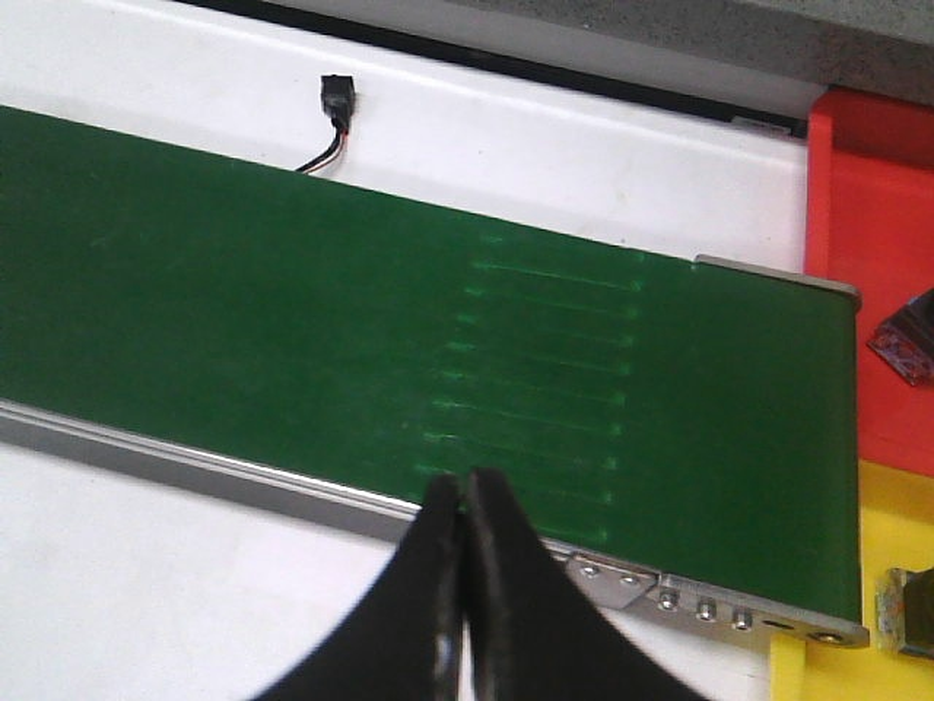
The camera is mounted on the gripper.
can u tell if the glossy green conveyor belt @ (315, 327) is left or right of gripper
Left
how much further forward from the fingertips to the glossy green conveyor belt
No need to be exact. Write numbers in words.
Two hundred three millimetres
